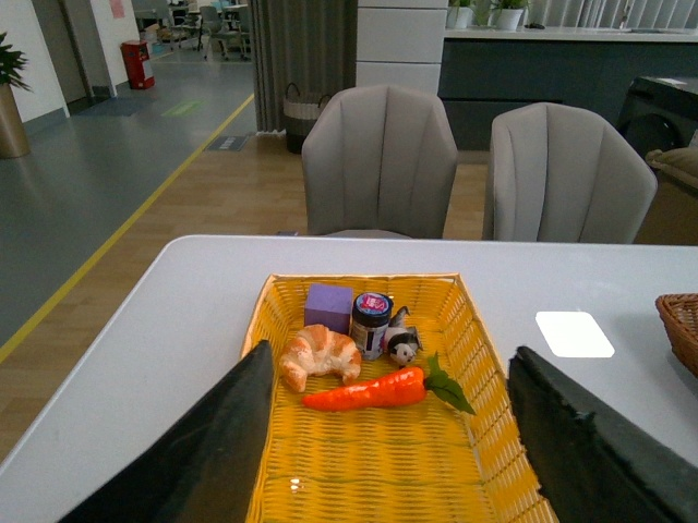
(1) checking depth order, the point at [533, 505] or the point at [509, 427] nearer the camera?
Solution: the point at [533, 505]
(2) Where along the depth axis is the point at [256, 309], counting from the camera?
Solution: around 53.6 centimeters
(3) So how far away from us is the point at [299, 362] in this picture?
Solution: around 49.4 centimeters
